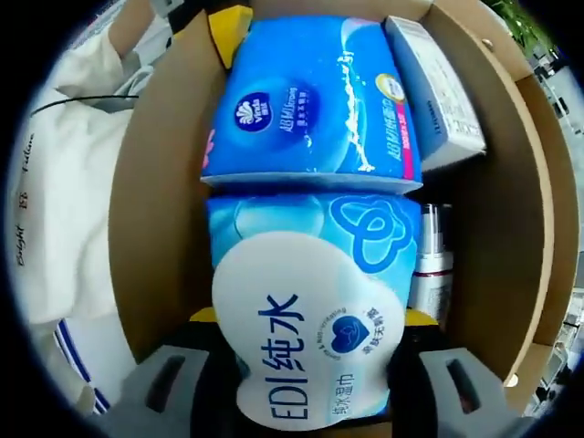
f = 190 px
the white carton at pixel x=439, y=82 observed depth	6 centimeters
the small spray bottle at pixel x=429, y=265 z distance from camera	9 centimeters
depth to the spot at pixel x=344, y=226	7 centimeters
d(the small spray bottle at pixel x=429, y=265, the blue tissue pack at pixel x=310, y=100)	10 centimeters
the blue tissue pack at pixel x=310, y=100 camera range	7 centimeters
